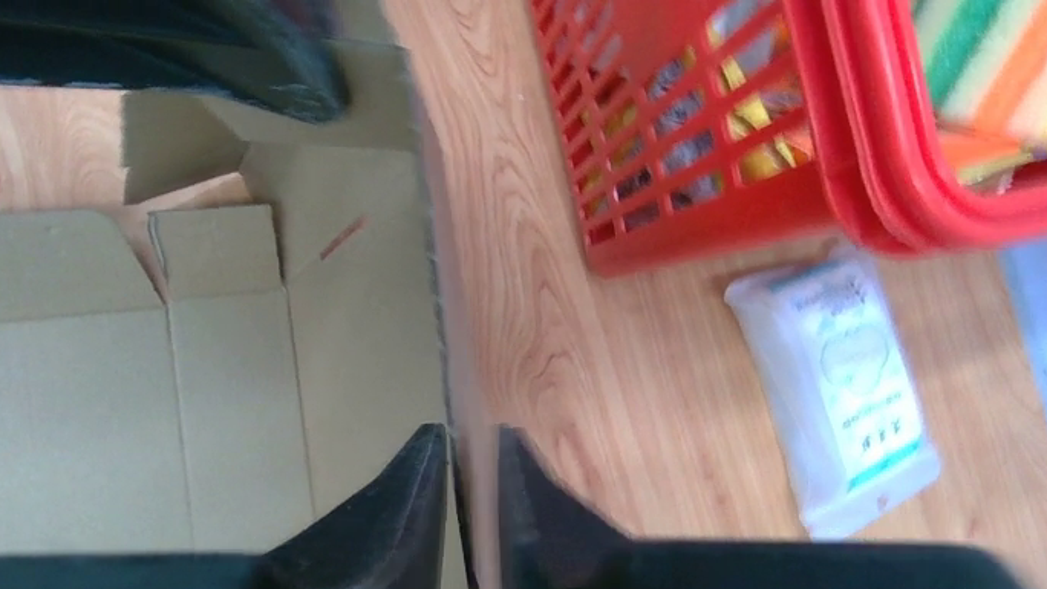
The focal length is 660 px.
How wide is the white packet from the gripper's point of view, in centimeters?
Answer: Approximately 7.9cm
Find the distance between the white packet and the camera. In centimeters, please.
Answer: Approximately 36.8cm
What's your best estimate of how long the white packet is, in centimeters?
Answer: Approximately 15.9cm
